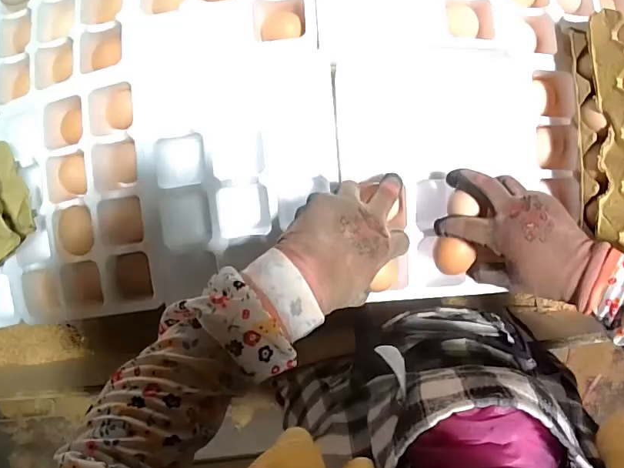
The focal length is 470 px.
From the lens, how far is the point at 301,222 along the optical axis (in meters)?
0.35

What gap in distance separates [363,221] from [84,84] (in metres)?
0.32

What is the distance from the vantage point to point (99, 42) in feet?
1.43

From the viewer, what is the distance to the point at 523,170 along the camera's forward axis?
43.5 cm

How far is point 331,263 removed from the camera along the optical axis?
332mm

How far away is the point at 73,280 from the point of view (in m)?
0.44

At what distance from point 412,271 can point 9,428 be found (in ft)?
4.88

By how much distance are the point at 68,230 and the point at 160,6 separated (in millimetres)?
239

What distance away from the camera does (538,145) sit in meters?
0.44

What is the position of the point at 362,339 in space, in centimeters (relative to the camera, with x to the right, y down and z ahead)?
(4.9, 10.4, 45.4)

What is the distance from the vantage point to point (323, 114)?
0.45m

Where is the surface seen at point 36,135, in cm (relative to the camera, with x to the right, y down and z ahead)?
(-28.9, -11.5, 43.0)

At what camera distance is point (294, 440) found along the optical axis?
21.3cm

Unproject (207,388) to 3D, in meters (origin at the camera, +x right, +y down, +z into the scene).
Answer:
(-0.067, 0.094, 0.280)

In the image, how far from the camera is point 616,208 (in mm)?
369
